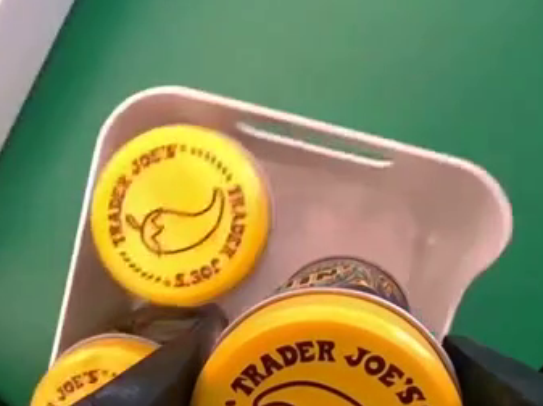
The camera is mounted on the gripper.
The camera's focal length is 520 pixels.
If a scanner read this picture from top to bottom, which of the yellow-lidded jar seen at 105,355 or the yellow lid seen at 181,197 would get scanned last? the yellow-lidded jar
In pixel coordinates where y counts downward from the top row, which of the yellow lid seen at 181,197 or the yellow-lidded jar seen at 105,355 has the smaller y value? the yellow lid
